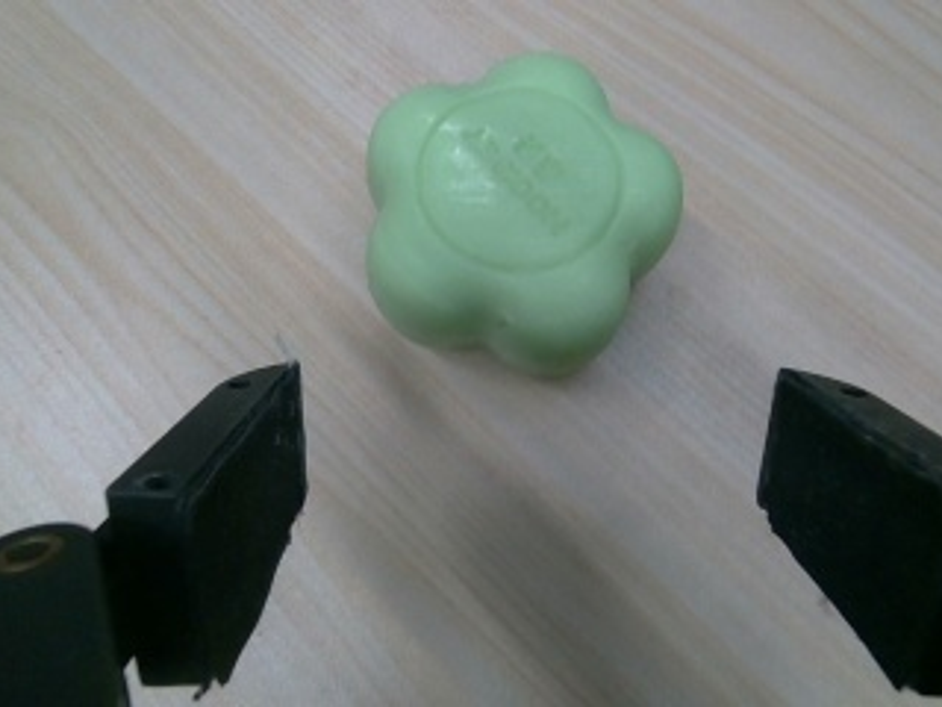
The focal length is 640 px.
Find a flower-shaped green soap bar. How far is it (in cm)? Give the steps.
Location: (528, 192)
Edges: (369, 167), (665, 247)
Span in pixels = √((665 − 369)² + (247 − 167)²) = 307 px
Real span ≈ 6.1 cm
Depth = focal length × real span / span in pixels = 640 × 6.1 / 307 = 12.7 cm
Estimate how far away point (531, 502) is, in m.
0.142
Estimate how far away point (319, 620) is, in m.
0.136
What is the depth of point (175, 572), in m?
0.063
